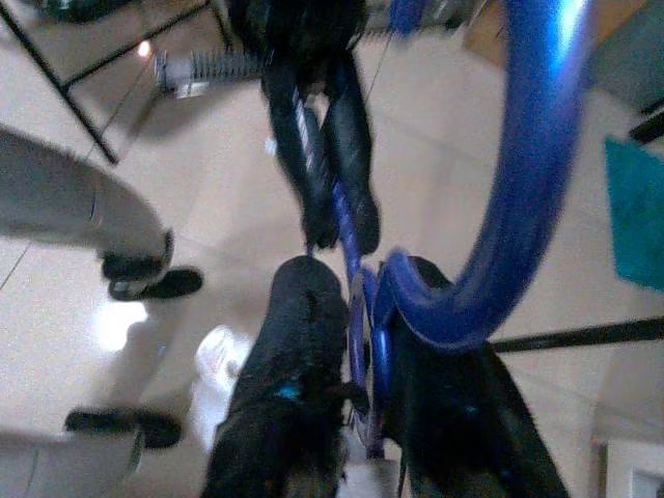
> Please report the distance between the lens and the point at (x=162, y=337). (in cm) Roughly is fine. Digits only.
81
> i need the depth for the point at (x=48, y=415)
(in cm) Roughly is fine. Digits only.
73
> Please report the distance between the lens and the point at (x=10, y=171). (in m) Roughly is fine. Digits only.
0.31
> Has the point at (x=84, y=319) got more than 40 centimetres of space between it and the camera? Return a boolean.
True
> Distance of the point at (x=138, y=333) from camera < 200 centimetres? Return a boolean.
True
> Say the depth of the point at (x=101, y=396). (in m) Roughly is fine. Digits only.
0.76
